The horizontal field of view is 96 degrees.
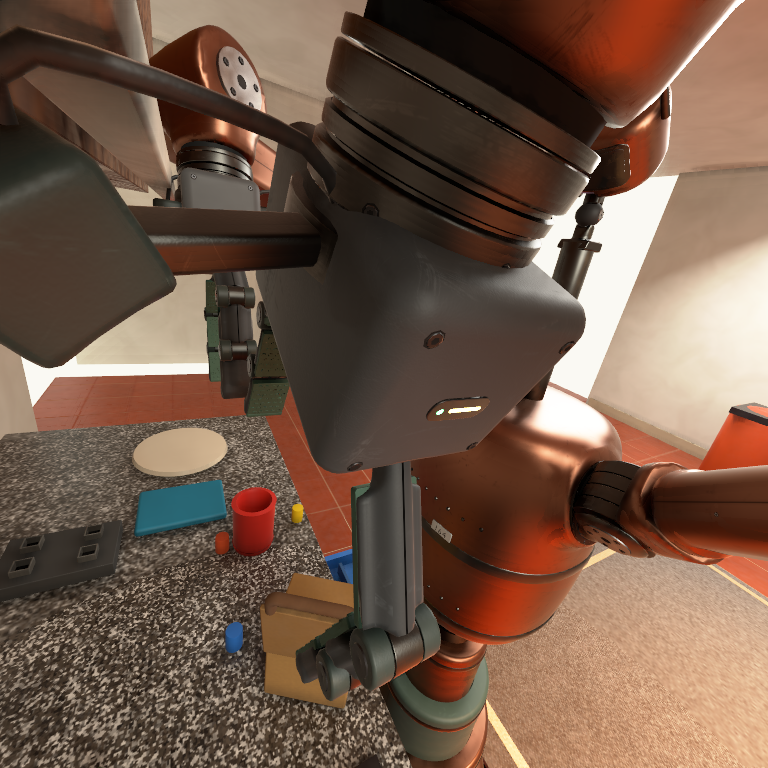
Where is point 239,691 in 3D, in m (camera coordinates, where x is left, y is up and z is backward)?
(0.242, -0.516, -0.581)

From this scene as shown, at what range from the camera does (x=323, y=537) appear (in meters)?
2.092

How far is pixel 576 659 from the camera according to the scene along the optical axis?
5.368 feet

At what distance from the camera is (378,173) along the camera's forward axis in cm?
6.7

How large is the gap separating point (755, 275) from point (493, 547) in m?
4.969

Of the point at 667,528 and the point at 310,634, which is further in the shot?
the point at 310,634

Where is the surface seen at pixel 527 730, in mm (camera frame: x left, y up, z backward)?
(-560, -1352, -1352)

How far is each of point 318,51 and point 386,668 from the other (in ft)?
12.856

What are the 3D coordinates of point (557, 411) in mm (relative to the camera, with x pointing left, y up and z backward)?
(-315, -50, -629)

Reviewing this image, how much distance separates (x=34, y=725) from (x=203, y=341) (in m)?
4.179

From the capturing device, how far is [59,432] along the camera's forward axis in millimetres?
1133

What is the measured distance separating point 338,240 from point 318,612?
1.620 ft

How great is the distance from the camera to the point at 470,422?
0.095m

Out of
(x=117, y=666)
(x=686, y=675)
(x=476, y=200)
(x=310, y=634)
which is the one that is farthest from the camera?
(x=686, y=675)

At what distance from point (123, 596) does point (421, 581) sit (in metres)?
0.861

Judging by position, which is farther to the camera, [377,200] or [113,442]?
[113,442]

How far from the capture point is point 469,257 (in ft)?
0.236

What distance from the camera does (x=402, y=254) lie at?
6.1 centimetres

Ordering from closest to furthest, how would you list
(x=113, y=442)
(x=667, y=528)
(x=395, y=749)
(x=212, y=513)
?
(x=667, y=528), (x=395, y=749), (x=212, y=513), (x=113, y=442)

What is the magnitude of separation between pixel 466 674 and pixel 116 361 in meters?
4.488

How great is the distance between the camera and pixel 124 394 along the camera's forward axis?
129.30 inches

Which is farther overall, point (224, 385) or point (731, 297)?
point (731, 297)

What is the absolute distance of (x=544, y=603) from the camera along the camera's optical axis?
0.619 metres
